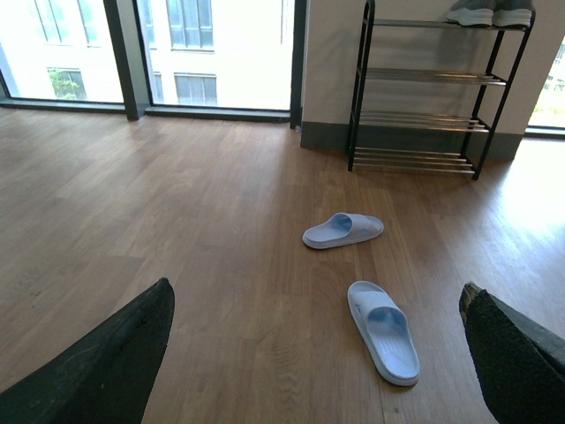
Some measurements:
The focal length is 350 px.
Prompt: How far off is pixel x=310, y=76 from whoever took this picture? I need it in mm.
Response: 1424 millimetres.

Prompt: Which of these is closer to the viewer: pixel x=442, y=246 or pixel x=276, y=361?
Response: Pixel x=276, y=361.

Prompt: closer to camera: pixel x=488, y=364 or pixel x=327, y=371?
Response: Pixel x=488, y=364.

Prompt: Tell me: pixel x=364, y=296 or pixel x=75, y=225, which is nearer the camera?
Response: Pixel x=364, y=296.

